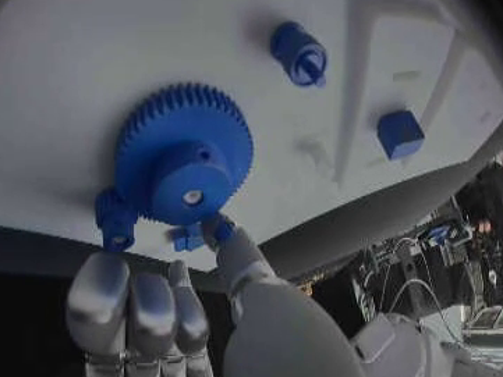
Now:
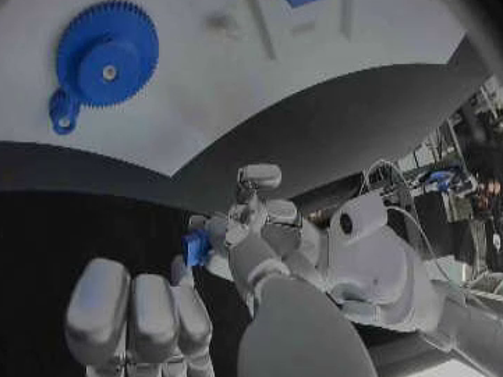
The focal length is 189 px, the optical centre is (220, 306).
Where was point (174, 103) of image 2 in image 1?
[232, 216]
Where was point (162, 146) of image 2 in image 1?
[205, 250]
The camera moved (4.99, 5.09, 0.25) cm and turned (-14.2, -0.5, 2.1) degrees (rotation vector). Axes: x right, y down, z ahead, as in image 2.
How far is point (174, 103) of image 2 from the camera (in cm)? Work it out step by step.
In image 1: (232, 216)
Lens distortion: too large to triangulate
Depth: about 13.0 cm
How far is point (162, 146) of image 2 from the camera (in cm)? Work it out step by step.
In image 1: (205, 250)
Lens distortion: too large to triangulate
Depth: about 18.1 cm
